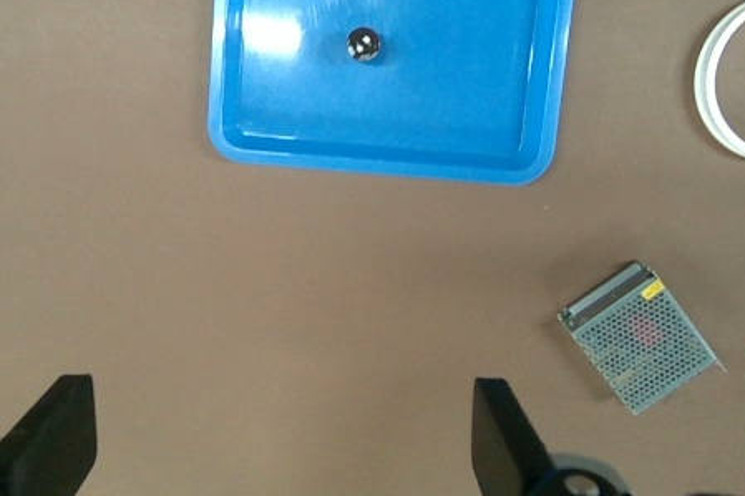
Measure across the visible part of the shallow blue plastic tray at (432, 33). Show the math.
True size: about 33.3 cm
Opposite edges: (215, 19), (566, 43)
Size in the image = sqrt((566 - 215)^2 + (43 - 19)^2) = 352 px
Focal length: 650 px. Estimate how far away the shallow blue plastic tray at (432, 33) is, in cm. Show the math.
Depth = focal length * true size / size in the image = 650 * 33.3 / 352 = 61.5 cm
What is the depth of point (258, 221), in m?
0.67
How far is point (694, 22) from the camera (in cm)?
61.9
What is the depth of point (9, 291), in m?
0.69
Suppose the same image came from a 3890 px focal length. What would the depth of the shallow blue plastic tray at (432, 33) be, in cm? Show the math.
Depth = focal length * true size / size in the image = 3890 * 33.3 / 352 = 368.0 cm
